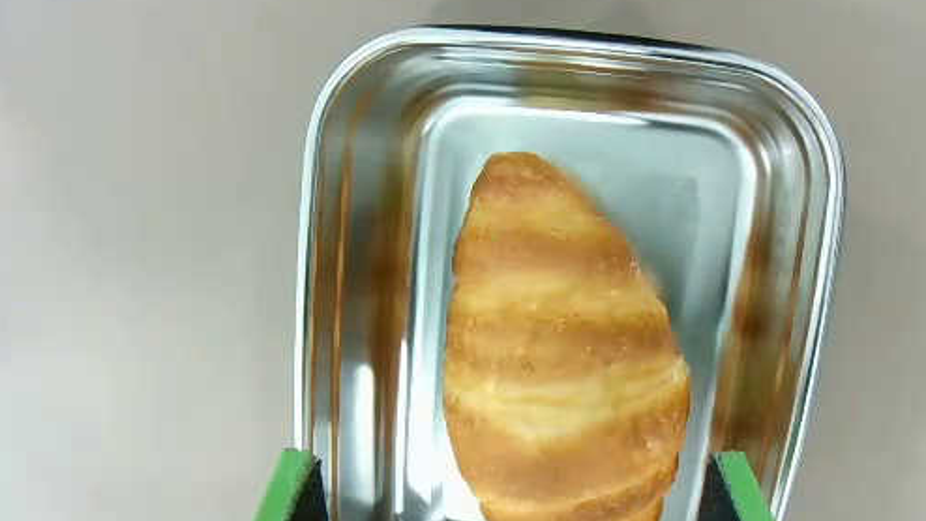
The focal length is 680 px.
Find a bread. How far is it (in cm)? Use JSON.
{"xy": [565, 383], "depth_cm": 16.6}
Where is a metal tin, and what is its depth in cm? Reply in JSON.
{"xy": [698, 147], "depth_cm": 19.0}
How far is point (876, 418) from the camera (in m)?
0.20
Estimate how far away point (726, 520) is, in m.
0.11
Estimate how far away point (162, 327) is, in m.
0.24
